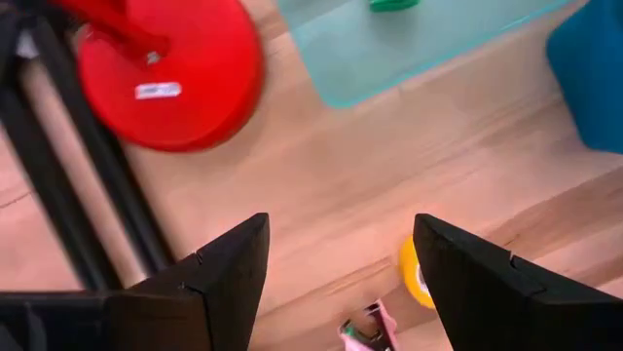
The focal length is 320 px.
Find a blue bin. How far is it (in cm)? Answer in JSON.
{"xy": [585, 44], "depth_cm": 22.2}
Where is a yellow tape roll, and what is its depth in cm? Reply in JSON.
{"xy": [412, 277], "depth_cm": 25.2}
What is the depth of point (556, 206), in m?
0.270
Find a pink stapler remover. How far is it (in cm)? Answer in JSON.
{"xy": [384, 331], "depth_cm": 26.3}
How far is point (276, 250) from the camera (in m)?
0.279
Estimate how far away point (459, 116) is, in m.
0.269
